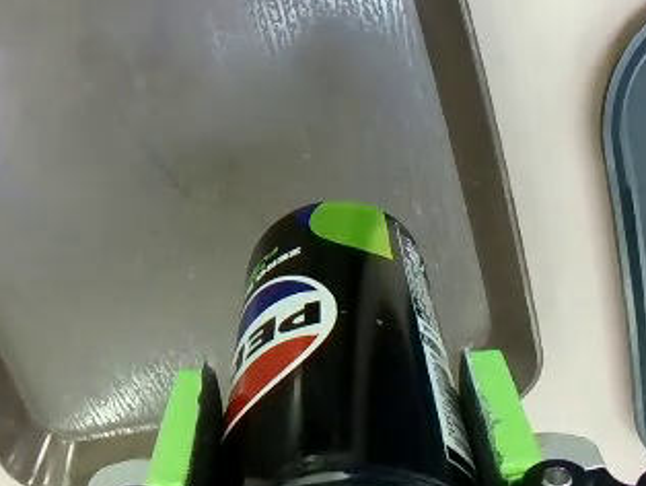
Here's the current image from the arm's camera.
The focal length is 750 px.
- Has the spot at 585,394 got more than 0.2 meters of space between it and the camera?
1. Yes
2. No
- 1. Yes
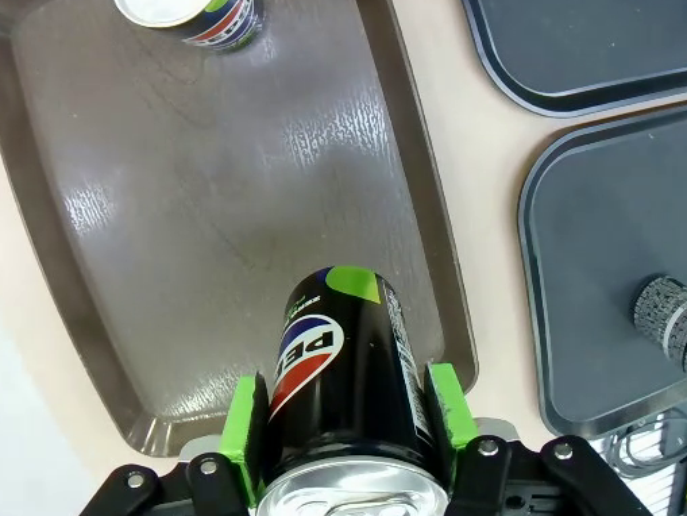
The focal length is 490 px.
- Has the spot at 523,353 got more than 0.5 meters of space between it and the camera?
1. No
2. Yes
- 1. No
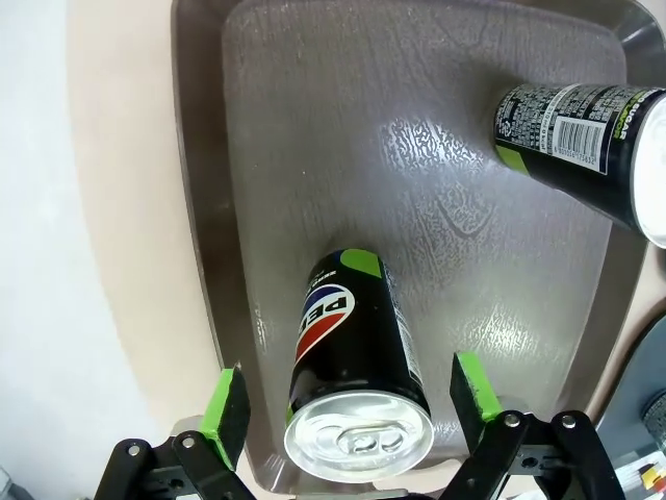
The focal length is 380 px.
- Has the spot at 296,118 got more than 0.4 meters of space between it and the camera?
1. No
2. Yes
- 1. No
